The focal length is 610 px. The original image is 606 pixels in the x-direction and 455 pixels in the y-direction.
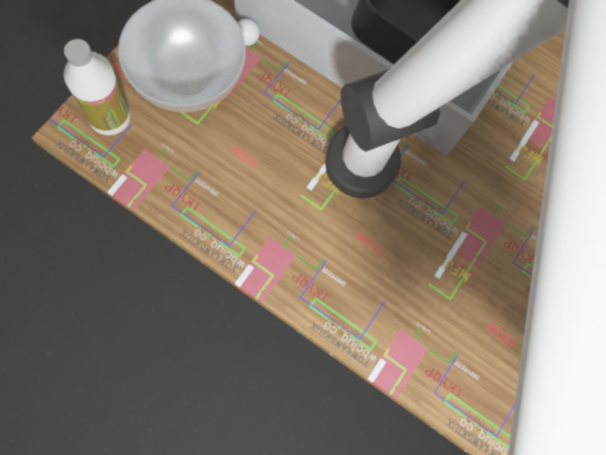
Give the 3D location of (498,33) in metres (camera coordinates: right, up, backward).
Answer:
(0.139, 0.138, -0.437)

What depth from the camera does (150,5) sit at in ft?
2.921

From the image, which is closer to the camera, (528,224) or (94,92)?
(94,92)

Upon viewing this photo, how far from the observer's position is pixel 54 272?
5.850 ft

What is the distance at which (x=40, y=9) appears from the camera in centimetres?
200.2

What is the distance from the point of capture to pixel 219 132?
3.046ft

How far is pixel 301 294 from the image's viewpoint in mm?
874

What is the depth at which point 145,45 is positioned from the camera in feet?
3.033

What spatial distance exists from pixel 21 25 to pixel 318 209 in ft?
5.091

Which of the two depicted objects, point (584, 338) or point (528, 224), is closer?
point (584, 338)

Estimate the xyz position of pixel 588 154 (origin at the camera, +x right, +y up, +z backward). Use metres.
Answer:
(0.138, 0.035, -0.298)

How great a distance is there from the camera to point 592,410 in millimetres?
289

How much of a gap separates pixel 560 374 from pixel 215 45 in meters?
0.783

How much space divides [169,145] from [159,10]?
19.9 cm

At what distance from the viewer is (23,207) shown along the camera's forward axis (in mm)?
1826

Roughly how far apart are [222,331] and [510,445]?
150.5 cm

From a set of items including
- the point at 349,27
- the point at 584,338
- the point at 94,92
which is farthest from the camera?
the point at 349,27
